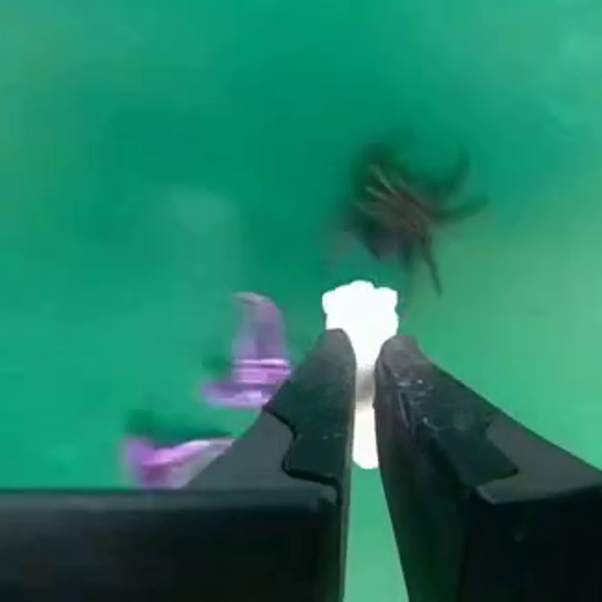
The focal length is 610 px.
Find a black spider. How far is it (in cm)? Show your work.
Position in the image: (401, 204)
Opposite edges: (354, 175), (449, 222)
Size in pixels = √((449 - 354)² + (222 - 175)²) = 106 px
Physical size ≈ 2.2 cm
Distance = focal length · physical size / size in pixels = 610 · 2.2 / 106 = 12.7 cm
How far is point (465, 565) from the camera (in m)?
0.06
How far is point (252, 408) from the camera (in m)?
0.14
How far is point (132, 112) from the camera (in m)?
0.11
